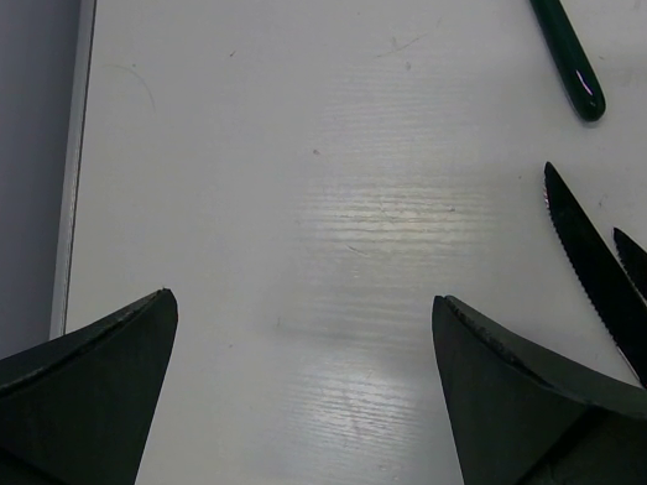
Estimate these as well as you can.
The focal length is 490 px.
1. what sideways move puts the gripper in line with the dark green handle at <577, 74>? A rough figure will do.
right: 0.12 metres
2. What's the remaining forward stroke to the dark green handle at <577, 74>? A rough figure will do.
about 0.12 metres
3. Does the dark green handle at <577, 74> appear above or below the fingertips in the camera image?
above
